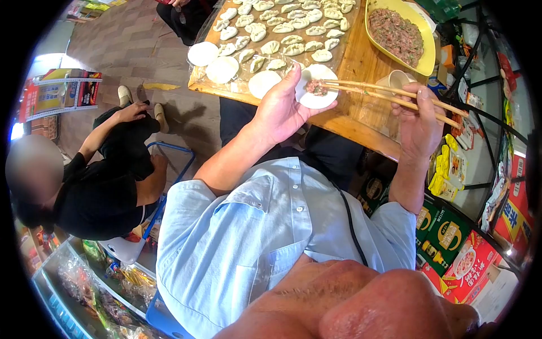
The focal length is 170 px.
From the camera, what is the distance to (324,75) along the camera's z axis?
0.25m

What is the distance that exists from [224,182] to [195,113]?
0.92 m

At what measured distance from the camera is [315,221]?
0.818ft

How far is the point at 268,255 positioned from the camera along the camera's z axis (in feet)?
0.56

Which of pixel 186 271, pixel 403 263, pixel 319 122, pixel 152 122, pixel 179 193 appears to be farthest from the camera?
pixel 152 122

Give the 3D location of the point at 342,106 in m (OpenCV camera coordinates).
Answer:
(0.169, -0.166, 0.389)

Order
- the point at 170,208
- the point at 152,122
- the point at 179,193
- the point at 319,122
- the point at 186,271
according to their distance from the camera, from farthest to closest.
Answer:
the point at 152,122, the point at 319,122, the point at 179,193, the point at 170,208, the point at 186,271

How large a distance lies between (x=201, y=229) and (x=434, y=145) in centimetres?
36.3

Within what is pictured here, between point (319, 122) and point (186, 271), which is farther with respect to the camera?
point (319, 122)

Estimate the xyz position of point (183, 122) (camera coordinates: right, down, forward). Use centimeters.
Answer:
(-63.6, -35.1, 105.5)

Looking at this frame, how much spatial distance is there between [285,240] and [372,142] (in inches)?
14.20

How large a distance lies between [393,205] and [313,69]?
33.9cm

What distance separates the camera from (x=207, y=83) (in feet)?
1.24

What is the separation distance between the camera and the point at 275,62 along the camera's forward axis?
348 mm

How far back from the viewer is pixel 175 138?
3.569 ft

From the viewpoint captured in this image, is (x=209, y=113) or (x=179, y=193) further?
(x=209, y=113)

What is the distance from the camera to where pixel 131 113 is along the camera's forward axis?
1.592ft

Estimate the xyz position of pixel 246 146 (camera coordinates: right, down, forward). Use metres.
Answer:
(-0.050, -0.045, 0.293)

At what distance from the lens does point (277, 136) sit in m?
0.28

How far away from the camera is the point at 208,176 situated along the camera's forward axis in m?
0.33

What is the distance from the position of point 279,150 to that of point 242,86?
21.8 centimetres

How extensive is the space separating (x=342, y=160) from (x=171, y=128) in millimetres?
1143

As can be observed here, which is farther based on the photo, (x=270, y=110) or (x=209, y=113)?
(x=209, y=113)
